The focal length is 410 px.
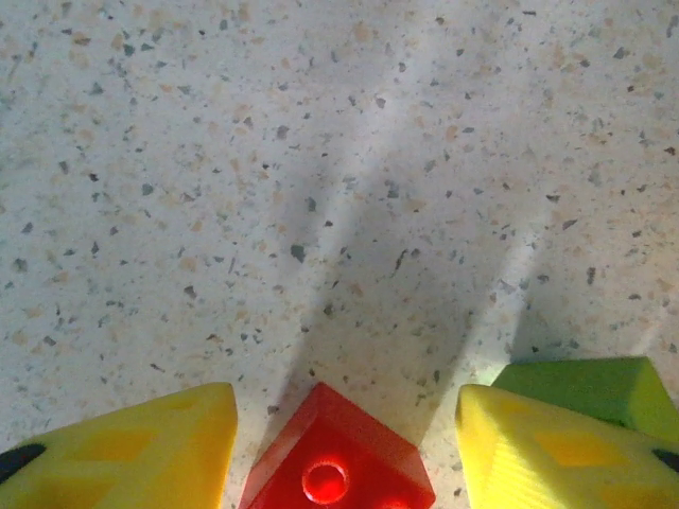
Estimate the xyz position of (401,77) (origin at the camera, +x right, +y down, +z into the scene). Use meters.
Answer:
(0.015, -0.042, 0.097)

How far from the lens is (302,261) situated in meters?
0.100

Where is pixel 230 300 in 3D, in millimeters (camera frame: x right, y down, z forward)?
(-26, 11, 101)

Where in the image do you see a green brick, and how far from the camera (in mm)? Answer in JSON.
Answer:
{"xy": [594, 385], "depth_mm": 81}

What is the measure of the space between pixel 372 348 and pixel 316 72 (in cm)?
6.8

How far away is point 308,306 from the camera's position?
0.332ft

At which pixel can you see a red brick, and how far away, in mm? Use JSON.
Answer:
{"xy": [334, 467], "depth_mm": 84}

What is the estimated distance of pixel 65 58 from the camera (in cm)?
9.5

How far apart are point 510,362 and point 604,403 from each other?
30 mm

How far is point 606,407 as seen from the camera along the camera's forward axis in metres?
0.073

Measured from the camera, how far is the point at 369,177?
9.9 cm

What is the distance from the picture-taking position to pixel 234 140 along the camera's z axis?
0.097 m

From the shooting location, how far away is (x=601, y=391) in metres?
0.078

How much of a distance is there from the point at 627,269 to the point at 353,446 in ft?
0.262

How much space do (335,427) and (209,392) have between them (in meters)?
0.027

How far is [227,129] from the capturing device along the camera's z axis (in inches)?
3.82
